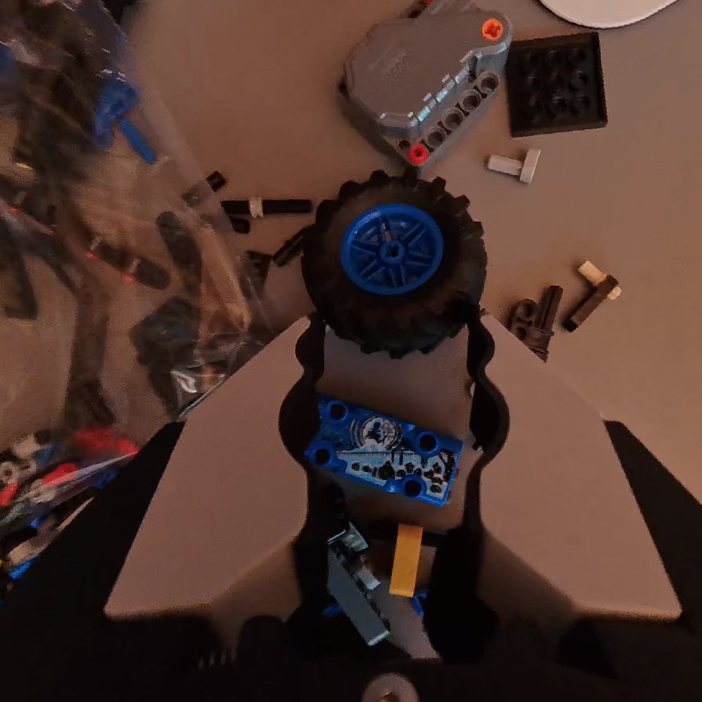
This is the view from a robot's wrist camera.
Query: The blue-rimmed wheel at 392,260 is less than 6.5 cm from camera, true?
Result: No.
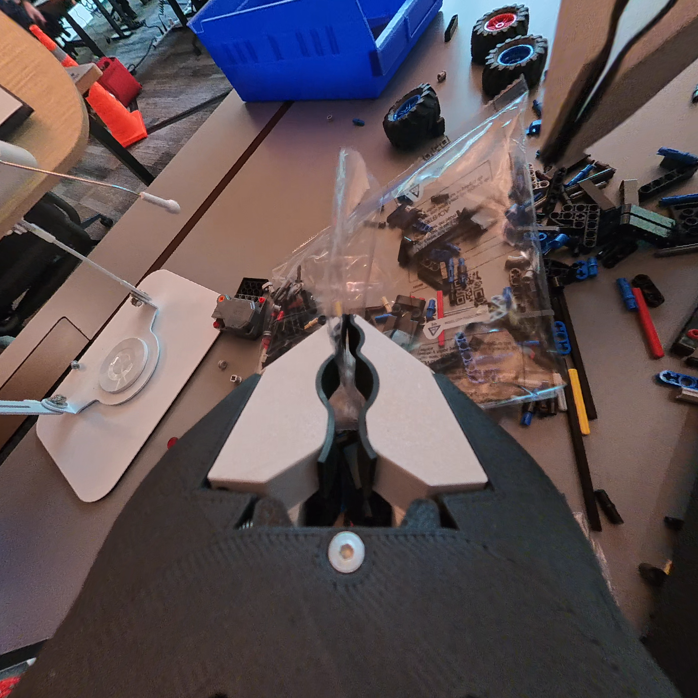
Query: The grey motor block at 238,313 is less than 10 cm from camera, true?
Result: No.
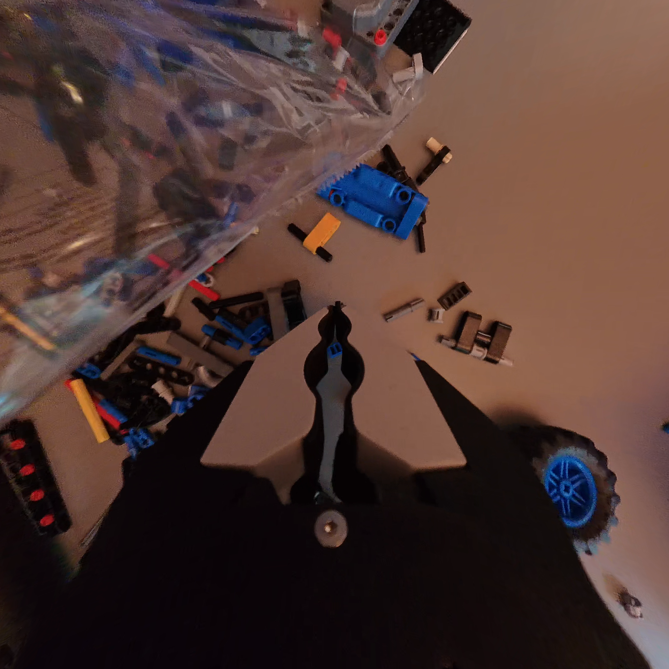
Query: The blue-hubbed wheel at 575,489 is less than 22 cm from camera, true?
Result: Yes.
